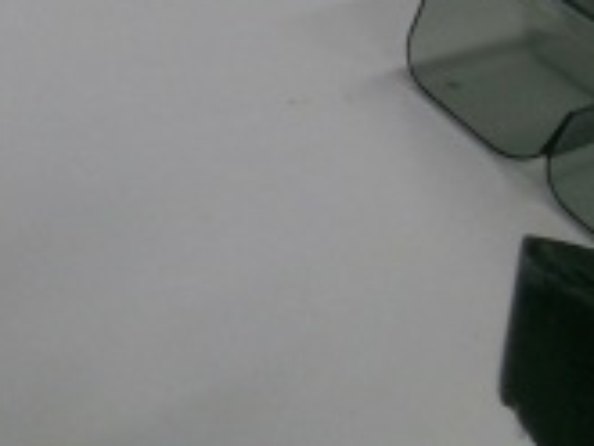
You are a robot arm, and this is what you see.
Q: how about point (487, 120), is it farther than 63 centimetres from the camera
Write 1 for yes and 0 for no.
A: 0
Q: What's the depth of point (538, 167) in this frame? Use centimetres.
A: The depth is 26.3 centimetres.
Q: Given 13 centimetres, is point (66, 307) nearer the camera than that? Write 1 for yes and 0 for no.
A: 0
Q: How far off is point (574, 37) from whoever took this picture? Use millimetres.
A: About 235 millimetres.
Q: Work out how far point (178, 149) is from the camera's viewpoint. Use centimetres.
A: Around 22.5 centimetres.
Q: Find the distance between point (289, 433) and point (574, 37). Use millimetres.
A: Looks like 137 millimetres.
